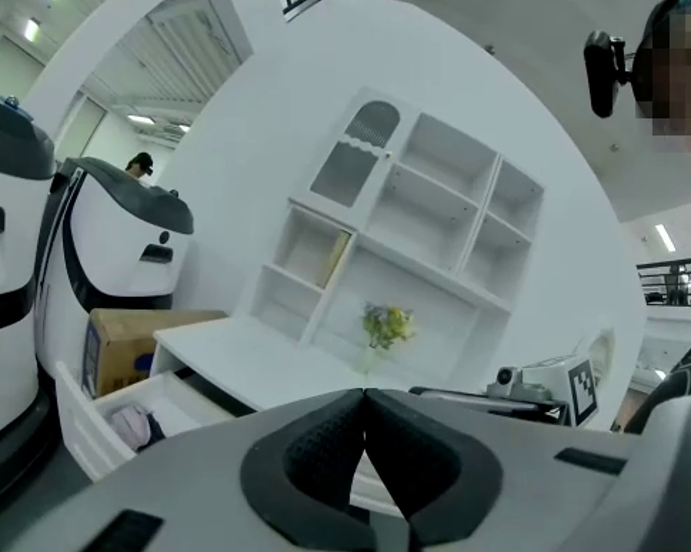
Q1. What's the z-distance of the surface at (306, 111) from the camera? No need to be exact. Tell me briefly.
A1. From the viewpoint of this photo, the surface at (306, 111) is 118 cm away.

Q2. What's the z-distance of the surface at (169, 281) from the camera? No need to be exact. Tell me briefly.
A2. From the viewpoint of this photo, the surface at (169, 281) is 88 cm away.

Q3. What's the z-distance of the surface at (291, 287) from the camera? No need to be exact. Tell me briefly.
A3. From the viewpoint of this photo, the surface at (291, 287) is 107 cm away.

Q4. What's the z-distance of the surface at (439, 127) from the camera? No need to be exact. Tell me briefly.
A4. From the viewpoint of this photo, the surface at (439, 127) is 89 cm away.

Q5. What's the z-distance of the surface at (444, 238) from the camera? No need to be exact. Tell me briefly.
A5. From the viewpoint of this photo, the surface at (444, 238) is 106 cm away.

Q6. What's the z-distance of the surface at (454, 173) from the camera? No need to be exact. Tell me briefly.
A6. From the viewpoint of this photo, the surface at (454, 173) is 108 cm away.

